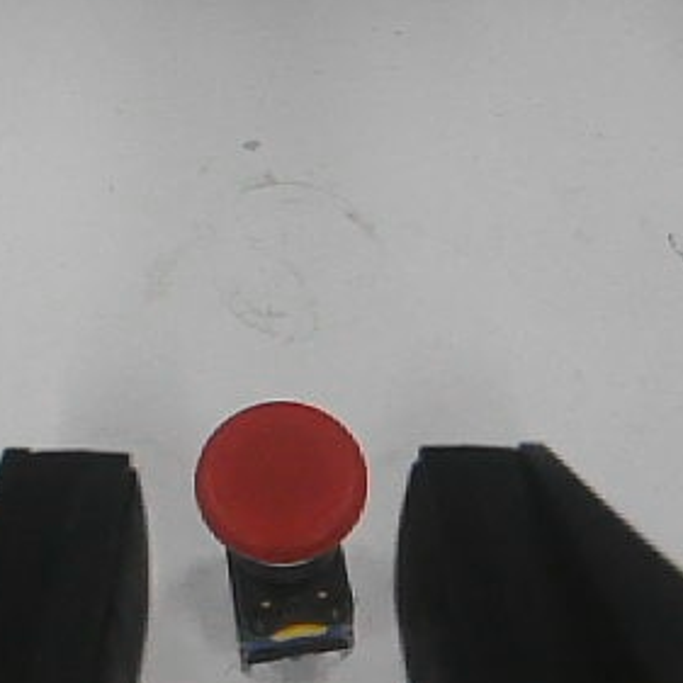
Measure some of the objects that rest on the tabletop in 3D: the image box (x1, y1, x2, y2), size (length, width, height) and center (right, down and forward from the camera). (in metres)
1. black bottle with red cap: [194, 401, 367, 666]; [0.040, 0.037, 0.077]; [-0.015, 0.053, 0.304] m

